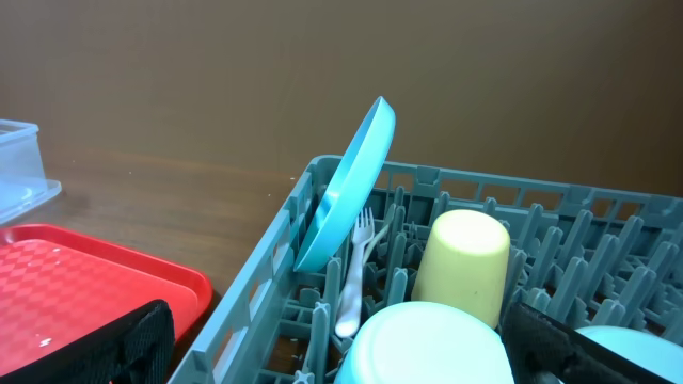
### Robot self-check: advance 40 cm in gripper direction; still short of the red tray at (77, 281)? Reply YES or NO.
NO.

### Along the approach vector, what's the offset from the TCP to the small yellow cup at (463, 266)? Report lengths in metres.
Roughly 0.132 m.

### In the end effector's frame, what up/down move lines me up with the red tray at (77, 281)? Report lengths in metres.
Down: 0.161 m.

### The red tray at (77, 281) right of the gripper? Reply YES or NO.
NO.

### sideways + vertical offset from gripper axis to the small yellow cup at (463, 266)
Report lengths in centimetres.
Right: 8.9 cm; down: 8.1 cm.

